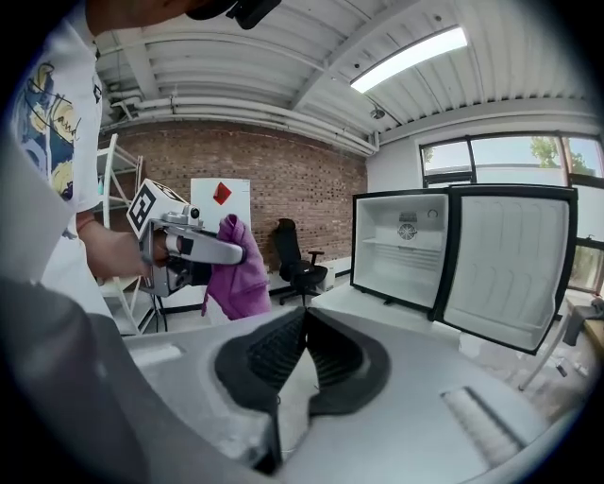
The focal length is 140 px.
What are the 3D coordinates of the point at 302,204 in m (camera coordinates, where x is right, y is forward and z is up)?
(-0.052, 2.050, 0.504)

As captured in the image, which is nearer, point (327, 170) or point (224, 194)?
point (224, 194)

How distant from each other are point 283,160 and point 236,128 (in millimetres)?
770

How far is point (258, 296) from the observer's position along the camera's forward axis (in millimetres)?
159

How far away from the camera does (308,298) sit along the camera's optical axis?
1.735 m

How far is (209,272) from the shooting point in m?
0.181

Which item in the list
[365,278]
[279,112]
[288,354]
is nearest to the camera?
[288,354]

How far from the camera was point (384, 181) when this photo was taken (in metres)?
2.479

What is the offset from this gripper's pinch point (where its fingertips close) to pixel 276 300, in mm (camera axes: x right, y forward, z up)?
(-361, 1606, -721)

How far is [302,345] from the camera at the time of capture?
97mm

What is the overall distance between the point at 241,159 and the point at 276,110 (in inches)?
29.28

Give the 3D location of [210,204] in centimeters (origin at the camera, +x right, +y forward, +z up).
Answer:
(-74.3, 98.0, 26.9)

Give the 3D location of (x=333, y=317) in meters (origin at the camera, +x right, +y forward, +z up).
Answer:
(0.018, 0.088, -0.052)

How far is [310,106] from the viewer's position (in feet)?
5.198

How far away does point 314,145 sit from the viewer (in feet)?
6.786

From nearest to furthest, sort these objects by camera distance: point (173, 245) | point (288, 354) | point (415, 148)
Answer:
point (288, 354), point (173, 245), point (415, 148)

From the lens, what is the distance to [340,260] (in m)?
2.527

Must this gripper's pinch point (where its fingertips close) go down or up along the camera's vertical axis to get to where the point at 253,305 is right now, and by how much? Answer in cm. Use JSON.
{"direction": "down", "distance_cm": 2.4}

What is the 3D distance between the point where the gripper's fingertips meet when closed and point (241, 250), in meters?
0.097

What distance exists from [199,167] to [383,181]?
3009 millimetres

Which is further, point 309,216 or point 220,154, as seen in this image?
point 309,216

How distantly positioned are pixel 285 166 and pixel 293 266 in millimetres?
1351

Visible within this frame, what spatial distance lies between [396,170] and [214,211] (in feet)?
9.461

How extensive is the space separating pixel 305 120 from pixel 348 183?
4.441 feet

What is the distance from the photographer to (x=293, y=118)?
155.2 cm

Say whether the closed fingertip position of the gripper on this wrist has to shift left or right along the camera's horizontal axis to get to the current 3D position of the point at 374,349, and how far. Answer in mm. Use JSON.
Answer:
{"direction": "right", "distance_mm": 37}

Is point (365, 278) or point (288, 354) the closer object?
point (288, 354)
